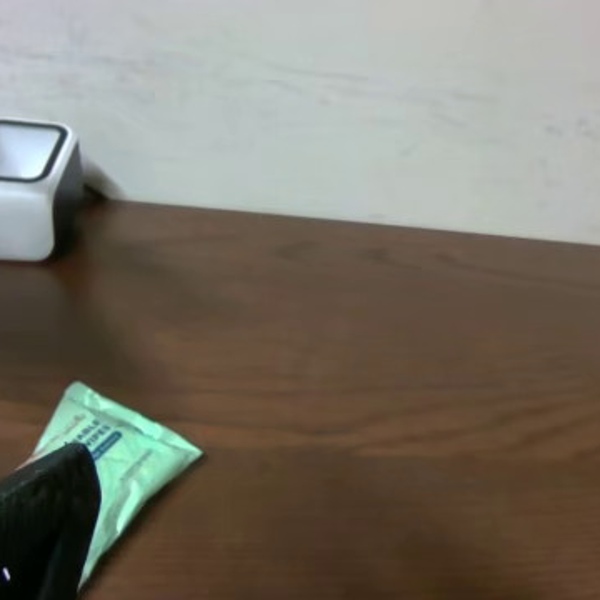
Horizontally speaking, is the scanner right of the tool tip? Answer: no
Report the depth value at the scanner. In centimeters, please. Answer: about 42.4 cm
